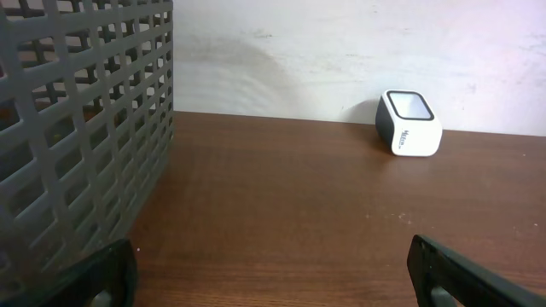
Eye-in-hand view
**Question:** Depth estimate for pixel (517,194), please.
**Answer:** From the lens, pixel (517,194) is about 16.9 in away.

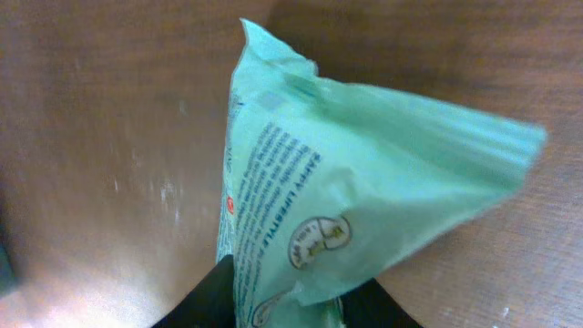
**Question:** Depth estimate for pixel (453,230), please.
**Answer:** From the lens, pixel (453,230) is about 3.3 in away.

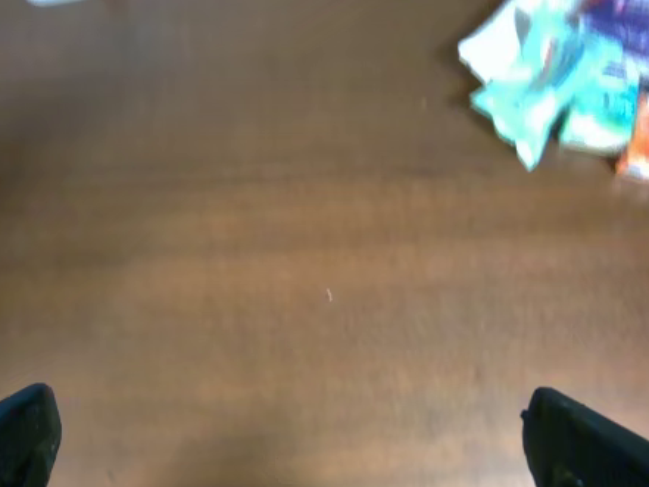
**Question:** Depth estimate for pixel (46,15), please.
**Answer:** From the lens, pixel (46,15) is about 20.7 in away.

